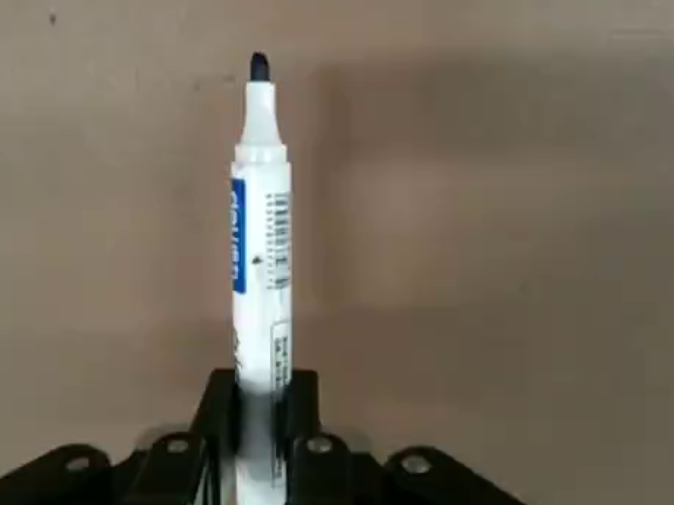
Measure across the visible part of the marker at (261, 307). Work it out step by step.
Physical size: about 1.4 cm
Endpoints: (232, 307), (291, 307)
Apparent size = 291 - 232 = 59 px
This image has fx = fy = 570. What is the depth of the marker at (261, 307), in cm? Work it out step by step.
Distance from the camera = focal length * physical size / apparent size = 570 * 1.4 / 59 = 13.5 cm
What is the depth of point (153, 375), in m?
0.197
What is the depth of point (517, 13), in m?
0.167
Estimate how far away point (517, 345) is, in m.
0.190
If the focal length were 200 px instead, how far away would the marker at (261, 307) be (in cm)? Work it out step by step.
Distance from the camera = focal length * physical size / apparent size = 200 * 1.4 / 59 = 4.7 cm
